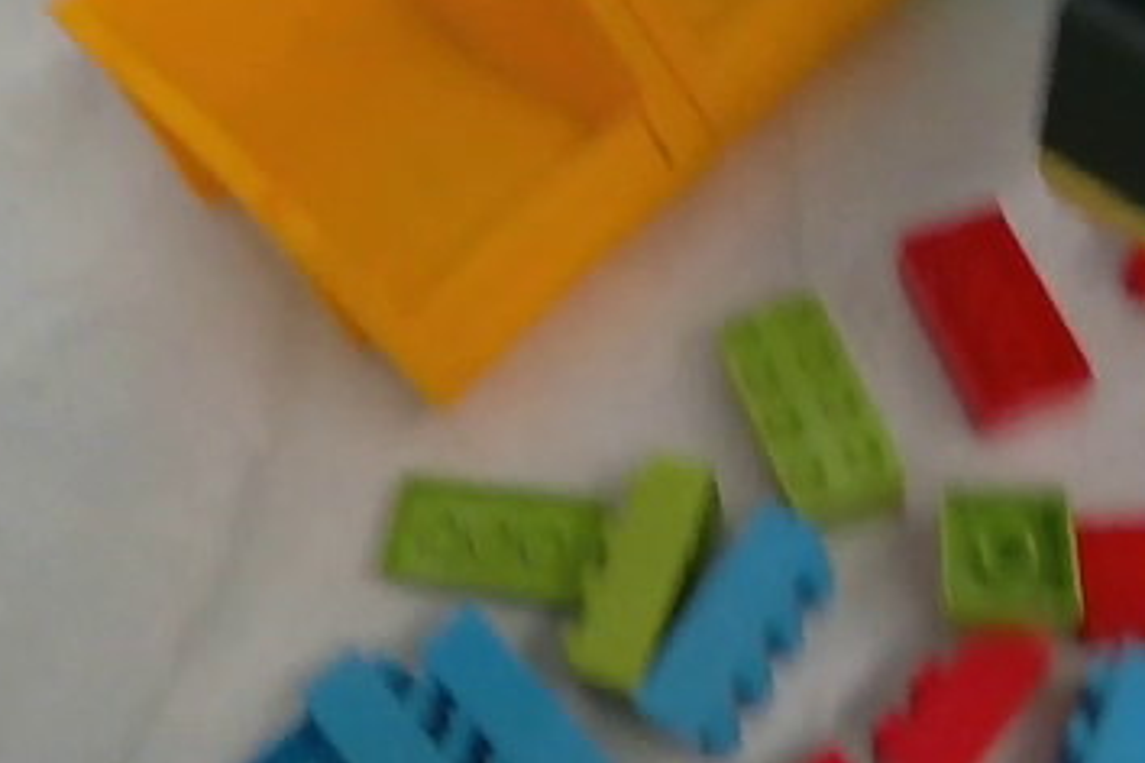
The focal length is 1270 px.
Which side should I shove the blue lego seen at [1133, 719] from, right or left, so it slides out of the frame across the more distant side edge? right
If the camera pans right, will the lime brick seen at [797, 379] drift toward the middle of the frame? yes
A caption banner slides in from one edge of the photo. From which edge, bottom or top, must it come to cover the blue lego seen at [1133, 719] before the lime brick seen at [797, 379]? bottom
